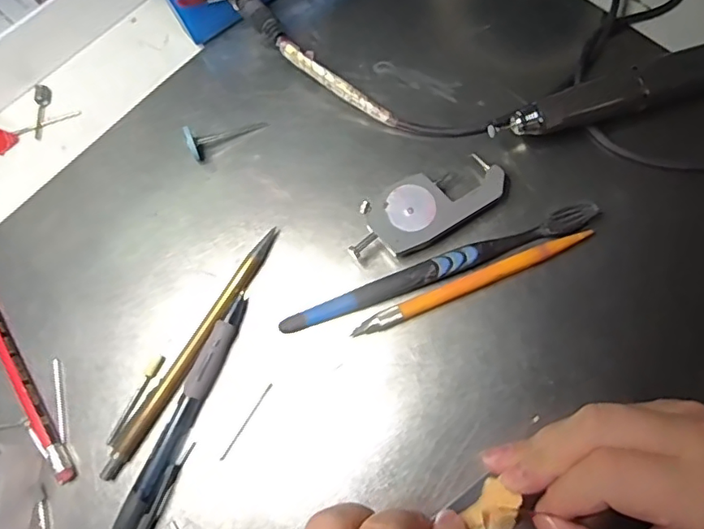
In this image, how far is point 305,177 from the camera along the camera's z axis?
1.077 feet

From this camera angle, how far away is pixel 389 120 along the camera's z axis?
32.4 centimetres

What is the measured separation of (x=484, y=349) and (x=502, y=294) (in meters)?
0.031

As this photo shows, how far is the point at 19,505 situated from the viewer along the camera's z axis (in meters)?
0.283

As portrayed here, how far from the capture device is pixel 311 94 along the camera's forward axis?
347 millimetres

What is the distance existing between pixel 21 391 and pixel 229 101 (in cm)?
19.6

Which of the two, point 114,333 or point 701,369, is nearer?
point 701,369

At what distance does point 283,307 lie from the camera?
0.304m

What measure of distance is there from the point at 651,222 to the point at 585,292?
0.057m

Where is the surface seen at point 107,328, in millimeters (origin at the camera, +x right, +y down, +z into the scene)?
(-130, 34, 313)

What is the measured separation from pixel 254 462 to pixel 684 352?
0.229 m

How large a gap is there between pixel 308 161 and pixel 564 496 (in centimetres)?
22.4

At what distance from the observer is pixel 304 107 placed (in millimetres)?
345

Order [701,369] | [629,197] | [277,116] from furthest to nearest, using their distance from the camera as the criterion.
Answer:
[277,116], [629,197], [701,369]

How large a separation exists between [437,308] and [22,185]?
0.850ft

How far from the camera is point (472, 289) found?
0.290m

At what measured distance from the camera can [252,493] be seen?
28.1 cm

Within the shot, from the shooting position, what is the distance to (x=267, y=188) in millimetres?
328

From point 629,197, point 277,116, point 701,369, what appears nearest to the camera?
point 701,369

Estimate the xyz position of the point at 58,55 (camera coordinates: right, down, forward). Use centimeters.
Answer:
(-18.7, -13.5, 37.2)

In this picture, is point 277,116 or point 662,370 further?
point 277,116

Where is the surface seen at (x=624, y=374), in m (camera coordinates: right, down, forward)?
(0.143, 0.057, 0.274)
